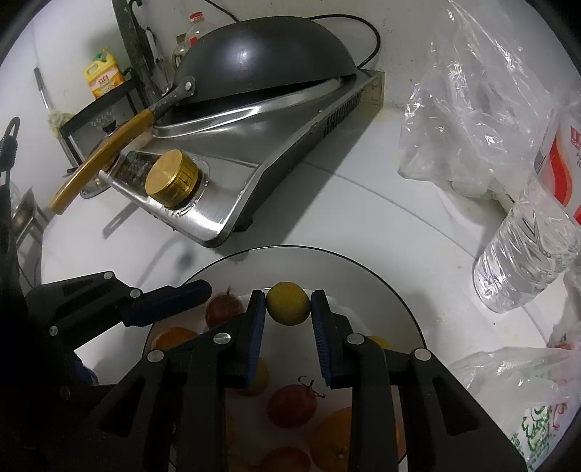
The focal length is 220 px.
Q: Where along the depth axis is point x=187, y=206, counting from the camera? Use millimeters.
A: Looks like 141 mm.
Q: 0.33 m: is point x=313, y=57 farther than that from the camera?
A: No
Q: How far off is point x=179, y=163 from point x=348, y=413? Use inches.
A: Straight line: 6.8 in.
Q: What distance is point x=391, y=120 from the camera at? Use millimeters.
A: Approximately 325 mm.
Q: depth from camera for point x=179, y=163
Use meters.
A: Depth: 0.126 m.
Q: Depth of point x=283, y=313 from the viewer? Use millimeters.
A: Point x=283, y=313 sits about 115 mm away.
